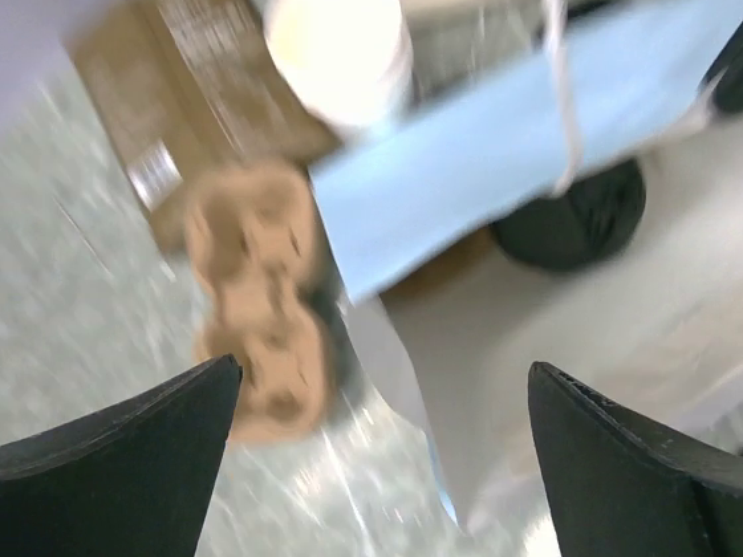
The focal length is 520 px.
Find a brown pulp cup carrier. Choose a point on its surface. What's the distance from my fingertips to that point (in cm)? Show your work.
Where the fingertips would meet: at (380, 368), depth ≈ 14.9 cm
Brown pulp cup carrier: at (259, 305), depth ≈ 39.3 cm
Forward = object depth − fingertip depth = 39.3 − 14.9 = 24.4 cm
Right of the fingertips ≈ -10.2 cm
Down from the fingertips ≈ -1.9 cm
Total distance = √(forward² + right² + down²) = √(24.4² + (-10.2)² + (-1.9)²) = 26.5 cm
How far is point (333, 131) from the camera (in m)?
0.447
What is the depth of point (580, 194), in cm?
29.6
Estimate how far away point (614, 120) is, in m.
0.159
